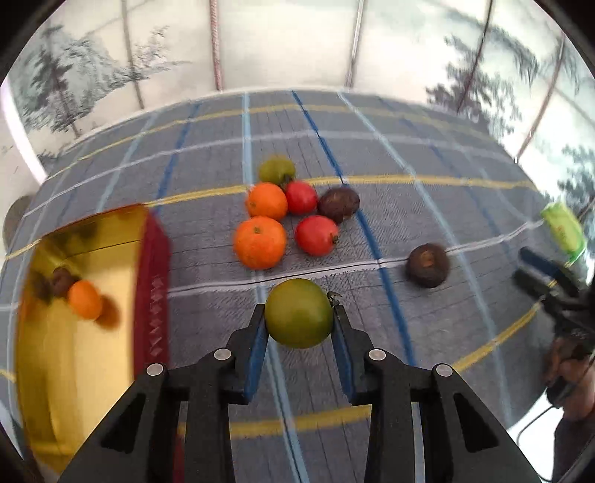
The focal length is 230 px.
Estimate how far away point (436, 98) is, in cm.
65.1
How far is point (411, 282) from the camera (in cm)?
18.0
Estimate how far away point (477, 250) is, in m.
0.204
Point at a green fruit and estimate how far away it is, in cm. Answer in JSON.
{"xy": [298, 311], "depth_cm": 10.6}
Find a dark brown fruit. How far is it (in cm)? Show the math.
Position in the image: (339, 201)
Edges: (326, 191), (350, 216)
Apparent span = sqrt((350 - 326)^2 + (216 - 191)^2) = 35 px
Actual span: about 3.1 cm
Depth = focal length * actual span / apparent span = 230 * 3.1 / 35 = 20.4 cm
